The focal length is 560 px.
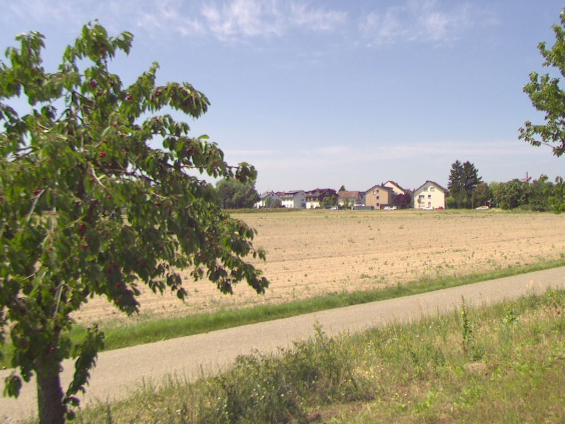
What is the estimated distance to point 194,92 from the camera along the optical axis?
4.80m

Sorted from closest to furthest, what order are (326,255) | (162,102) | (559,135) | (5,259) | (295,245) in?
1. (5,259)
2. (162,102)
3. (559,135)
4. (326,255)
5. (295,245)

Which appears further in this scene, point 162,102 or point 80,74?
point 162,102

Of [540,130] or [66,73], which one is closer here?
[66,73]

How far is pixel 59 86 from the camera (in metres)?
4.21

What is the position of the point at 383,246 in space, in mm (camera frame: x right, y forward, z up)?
(5815, 32028, -1931)

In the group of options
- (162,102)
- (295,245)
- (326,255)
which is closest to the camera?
(162,102)

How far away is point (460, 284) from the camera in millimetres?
18006

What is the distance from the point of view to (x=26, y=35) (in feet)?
14.7

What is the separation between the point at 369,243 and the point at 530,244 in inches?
386

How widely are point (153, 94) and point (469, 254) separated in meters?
25.5

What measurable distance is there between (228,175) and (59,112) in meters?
1.53

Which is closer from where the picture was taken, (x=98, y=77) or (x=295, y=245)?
(x=98, y=77)

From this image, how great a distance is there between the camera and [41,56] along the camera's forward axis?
4.84m

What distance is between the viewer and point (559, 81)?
1402 cm

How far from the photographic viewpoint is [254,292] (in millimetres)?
16938

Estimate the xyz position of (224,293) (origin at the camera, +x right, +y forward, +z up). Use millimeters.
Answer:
(-1753, 17017, -2354)

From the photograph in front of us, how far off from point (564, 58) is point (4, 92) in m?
13.1

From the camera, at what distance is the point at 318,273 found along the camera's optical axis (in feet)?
69.8

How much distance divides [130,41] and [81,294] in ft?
45.2

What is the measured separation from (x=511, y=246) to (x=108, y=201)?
103 ft

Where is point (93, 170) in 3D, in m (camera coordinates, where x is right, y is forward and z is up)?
(-1.35, 4.02, 0.29)

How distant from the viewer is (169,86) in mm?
4857
